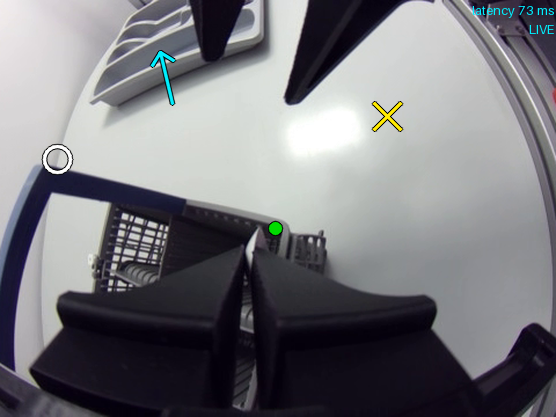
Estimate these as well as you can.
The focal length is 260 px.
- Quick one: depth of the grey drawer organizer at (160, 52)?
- 376 mm.
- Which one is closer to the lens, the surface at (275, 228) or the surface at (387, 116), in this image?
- The surface at (275, 228).
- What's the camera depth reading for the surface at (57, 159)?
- 517 mm.
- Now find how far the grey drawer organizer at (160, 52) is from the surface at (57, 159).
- 441 mm.
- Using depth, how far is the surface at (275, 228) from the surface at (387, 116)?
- 186 mm.
